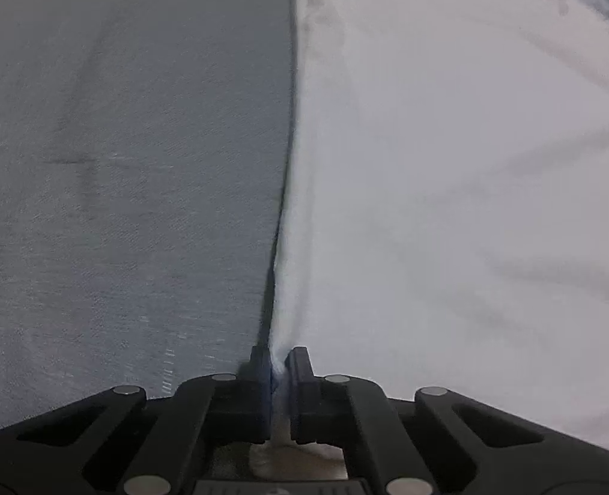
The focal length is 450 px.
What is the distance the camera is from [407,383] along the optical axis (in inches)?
7.45

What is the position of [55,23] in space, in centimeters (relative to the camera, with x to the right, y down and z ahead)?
(-15.3, -14.0, 22.1)

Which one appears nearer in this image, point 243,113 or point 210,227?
point 210,227

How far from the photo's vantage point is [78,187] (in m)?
0.189

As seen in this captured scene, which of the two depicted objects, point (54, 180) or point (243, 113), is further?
point (243, 113)

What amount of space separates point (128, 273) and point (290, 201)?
0.274 ft

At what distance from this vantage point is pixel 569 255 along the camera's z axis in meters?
0.258

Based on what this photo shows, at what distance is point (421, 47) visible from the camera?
293mm

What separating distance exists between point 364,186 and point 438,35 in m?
0.169

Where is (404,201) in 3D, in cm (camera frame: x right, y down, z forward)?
(5.3, -2.4, 23.3)

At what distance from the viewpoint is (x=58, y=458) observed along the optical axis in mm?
61

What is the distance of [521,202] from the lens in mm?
262

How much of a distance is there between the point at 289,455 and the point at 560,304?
0.190 metres

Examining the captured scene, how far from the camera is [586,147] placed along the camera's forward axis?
309mm

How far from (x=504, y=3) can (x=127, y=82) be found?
1.283ft

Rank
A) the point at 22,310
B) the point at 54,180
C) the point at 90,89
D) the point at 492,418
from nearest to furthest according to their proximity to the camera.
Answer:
the point at 492,418, the point at 22,310, the point at 54,180, the point at 90,89

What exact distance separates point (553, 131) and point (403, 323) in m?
0.216

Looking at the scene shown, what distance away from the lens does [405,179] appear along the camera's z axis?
0.785 feet

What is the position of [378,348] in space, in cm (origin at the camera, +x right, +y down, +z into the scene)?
(3.3, 4.5, 19.5)

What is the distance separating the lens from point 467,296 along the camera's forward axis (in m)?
0.222

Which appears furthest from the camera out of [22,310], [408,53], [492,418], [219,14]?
[408,53]

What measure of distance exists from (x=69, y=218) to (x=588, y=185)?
0.347m

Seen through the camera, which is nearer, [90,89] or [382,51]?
[90,89]
